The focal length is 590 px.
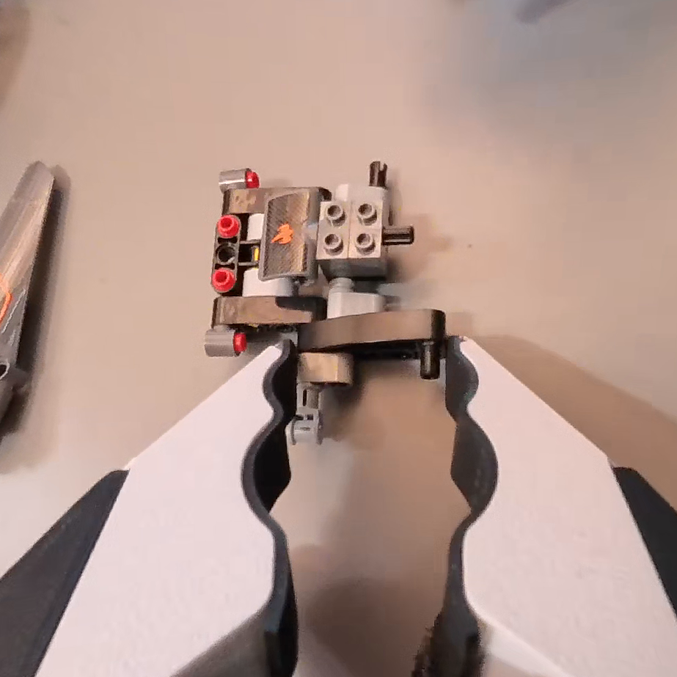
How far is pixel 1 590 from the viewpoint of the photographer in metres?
0.072

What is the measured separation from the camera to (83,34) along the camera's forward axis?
0.797ft

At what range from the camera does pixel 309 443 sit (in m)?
0.157

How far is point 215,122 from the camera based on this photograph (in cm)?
20.7

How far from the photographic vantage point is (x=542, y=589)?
6.9 cm

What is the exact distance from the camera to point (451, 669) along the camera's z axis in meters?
0.125

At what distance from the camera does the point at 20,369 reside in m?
0.200

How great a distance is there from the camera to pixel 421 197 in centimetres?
17.3
